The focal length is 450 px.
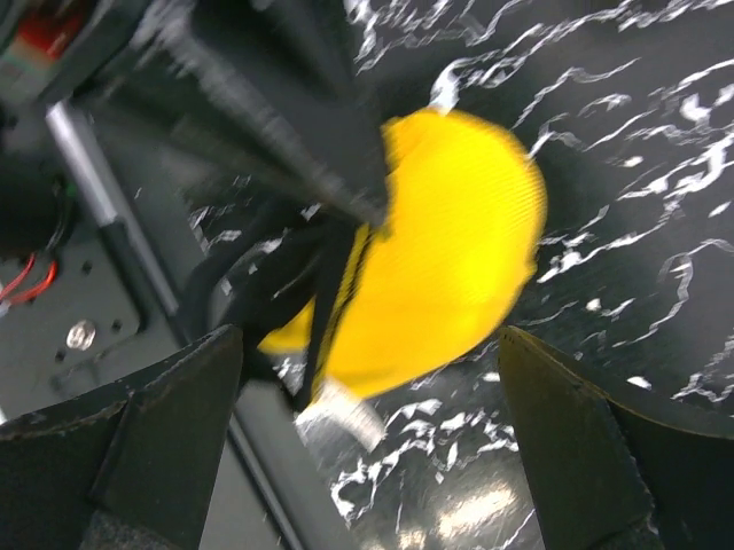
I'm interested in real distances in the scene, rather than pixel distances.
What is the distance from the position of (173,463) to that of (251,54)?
88 mm

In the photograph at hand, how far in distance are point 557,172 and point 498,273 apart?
0.514 ft

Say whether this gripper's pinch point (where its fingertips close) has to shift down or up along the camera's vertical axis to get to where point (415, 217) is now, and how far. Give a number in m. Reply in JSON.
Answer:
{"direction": "up", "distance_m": 0.040}

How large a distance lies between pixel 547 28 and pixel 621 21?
45 mm

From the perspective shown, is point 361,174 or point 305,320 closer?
point 361,174

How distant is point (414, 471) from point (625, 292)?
6.65 inches

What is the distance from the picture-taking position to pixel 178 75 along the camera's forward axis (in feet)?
0.266

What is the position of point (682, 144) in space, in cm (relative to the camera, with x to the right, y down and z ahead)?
(18.9, -8.2, 27.0)

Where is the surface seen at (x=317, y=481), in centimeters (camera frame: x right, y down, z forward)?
(-3.4, 12.6, 27.9)

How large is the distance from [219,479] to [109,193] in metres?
0.192

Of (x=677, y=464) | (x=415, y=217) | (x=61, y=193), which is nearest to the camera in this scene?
(x=677, y=464)

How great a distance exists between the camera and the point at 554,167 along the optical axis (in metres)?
0.272

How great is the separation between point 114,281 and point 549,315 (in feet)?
0.876

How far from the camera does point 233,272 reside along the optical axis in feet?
0.914

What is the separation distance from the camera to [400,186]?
0.143 metres

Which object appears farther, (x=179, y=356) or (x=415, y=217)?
(x=415, y=217)

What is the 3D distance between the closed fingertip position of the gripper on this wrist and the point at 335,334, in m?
0.011

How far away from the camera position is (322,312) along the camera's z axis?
0.141 metres

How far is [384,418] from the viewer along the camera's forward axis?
0.276m

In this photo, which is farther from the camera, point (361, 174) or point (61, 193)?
point (61, 193)

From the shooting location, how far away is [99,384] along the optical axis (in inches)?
10.94

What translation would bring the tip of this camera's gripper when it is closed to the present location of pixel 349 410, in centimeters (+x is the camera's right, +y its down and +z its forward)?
(-1.2, 6.1, 12.7)

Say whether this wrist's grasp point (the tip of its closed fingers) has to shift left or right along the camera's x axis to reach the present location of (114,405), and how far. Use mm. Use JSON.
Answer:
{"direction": "left", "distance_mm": 47}

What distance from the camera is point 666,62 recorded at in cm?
27.0

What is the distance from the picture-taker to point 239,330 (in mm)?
152

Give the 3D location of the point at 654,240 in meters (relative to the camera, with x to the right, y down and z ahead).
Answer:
(0.172, -0.024, 0.270)

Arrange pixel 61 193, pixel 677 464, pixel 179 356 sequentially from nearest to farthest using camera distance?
pixel 677 464 → pixel 179 356 → pixel 61 193
